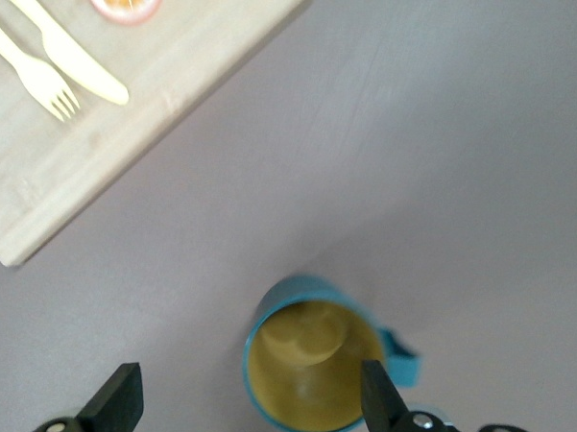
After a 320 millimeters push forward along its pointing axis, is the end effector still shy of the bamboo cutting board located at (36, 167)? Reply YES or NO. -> NO
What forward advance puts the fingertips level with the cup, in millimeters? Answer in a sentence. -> That'd be 124 millimeters.
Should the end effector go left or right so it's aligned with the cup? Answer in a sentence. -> It's right for the cup.
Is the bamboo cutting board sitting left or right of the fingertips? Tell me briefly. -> Hmm, left.
